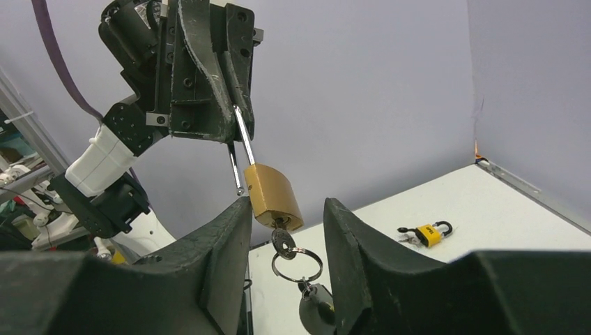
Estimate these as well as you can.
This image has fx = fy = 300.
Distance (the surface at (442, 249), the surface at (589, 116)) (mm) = 367
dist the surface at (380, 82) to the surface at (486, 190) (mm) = 393
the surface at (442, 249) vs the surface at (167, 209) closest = surface at (442, 249)
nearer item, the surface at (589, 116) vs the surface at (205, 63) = surface at (205, 63)
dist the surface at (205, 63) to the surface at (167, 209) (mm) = 711
